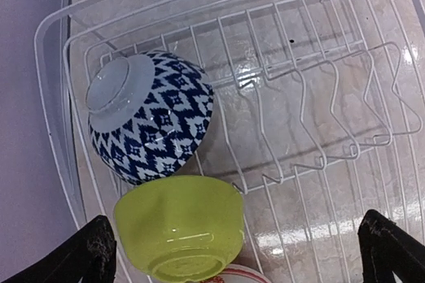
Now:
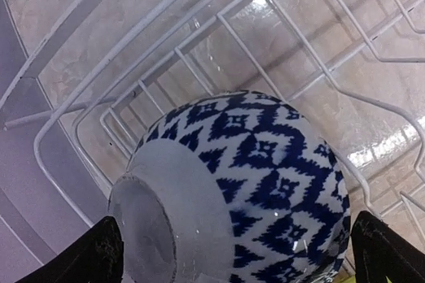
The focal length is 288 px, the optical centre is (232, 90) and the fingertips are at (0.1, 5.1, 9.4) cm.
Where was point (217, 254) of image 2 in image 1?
[140, 94]
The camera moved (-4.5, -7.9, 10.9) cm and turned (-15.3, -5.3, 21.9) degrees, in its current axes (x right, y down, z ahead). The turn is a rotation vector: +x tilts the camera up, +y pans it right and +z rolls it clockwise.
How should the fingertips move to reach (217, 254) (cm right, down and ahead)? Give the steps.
Match in image 1: (140, 94)
Lens distortion: too large to triangulate
Estimated depth ≈ 8.0 cm
Right of the camera ≈ -0.5 cm
Down from the camera ≈ 5.1 cm
Offset = (right, down, depth) - fingertips = (-0.5, 5.1, 8.0) - (0.1, 5.1, 9.4) = (-0.6, 0.0, -1.4) cm
Would closing now pinch that exact spot? yes
